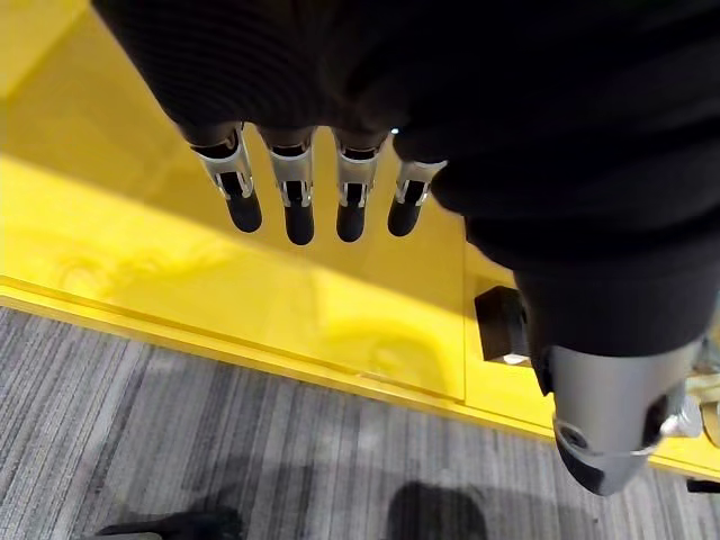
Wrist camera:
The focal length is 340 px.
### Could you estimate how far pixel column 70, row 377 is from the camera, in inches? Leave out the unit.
18.2

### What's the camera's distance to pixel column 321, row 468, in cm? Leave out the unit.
53.5

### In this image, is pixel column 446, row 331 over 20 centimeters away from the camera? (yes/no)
Yes.

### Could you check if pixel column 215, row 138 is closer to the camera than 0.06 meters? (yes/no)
No.

